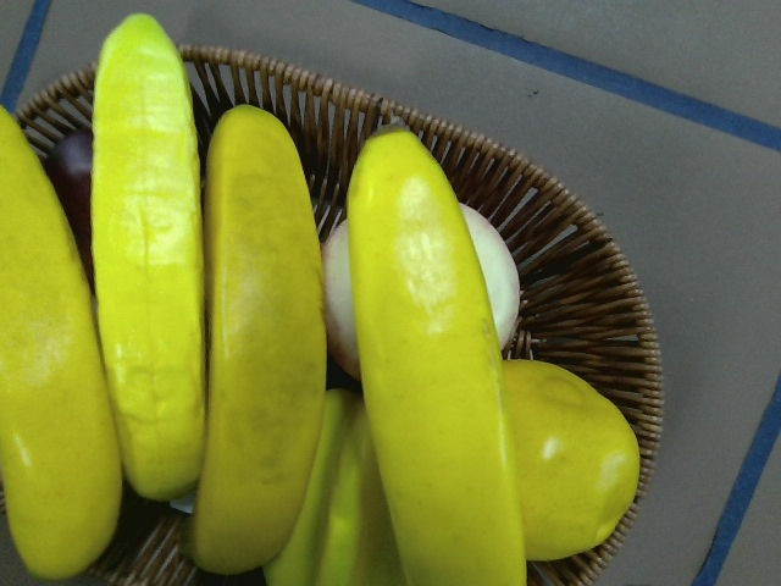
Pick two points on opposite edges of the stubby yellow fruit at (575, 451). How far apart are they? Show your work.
Physical size ≈ 6.5 cm
Edges: (564, 369), (589, 549)
Apparent size = √((589 - 564)² + (549 - 369)²) = 182 px
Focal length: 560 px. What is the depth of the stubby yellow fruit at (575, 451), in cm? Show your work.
Distance from the camera = focal length · physical size / apparent size = 560 · 6.5 / 182 = 20.0 cm
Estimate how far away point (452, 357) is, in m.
0.153
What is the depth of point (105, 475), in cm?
18.0
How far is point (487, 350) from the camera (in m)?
0.155
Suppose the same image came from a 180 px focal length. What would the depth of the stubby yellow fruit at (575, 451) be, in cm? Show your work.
Distance from the camera = focal length · physical size / apparent size = 180 · 6.5 / 182 = 6.4 cm
